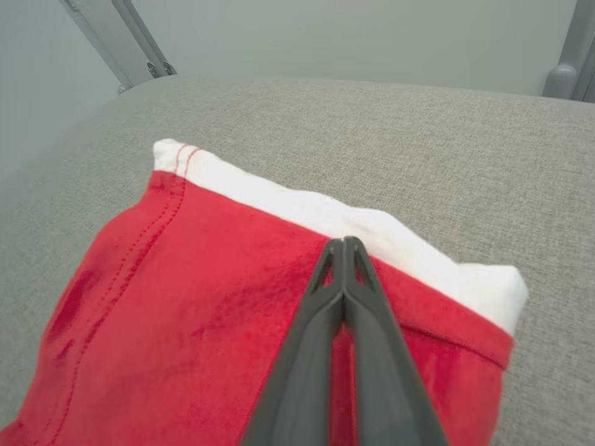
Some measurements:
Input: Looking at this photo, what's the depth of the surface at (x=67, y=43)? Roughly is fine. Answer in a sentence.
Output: By my estimate, the surface at (x=67, y=43) is 71 cm from the camera.
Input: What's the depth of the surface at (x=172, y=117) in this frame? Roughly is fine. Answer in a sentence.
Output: Relative to the camera, the surface at (x=172, y=117) sits at a depth of 34 cm.
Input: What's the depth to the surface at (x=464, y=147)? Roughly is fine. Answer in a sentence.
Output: The camera is separated from the surface at (x=464, y=147) by 18 cm.
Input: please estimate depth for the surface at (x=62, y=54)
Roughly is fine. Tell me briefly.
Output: The scene depth at the surface at (x=62, y=54) is 70 cm.
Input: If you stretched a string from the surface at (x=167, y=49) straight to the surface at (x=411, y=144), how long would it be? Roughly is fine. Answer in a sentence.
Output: The segment joining the surface at (x=167, y=49) and the surface at (x=411, y=144) has a length of 87 cm.
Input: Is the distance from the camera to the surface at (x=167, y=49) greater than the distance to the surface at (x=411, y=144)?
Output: Yes
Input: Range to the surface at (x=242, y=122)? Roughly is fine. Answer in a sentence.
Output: In camera coordinates, the surface at (x=242, y=122) has a depth of 28 cm.
